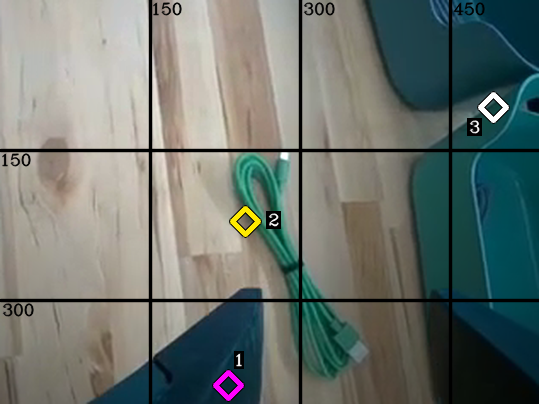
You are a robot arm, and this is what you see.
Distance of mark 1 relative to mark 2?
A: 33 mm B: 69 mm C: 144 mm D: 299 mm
D: 299 mm
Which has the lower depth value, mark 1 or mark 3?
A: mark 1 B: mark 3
A: mark 1
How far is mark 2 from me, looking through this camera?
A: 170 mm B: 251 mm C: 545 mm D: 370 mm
D: 370 mm
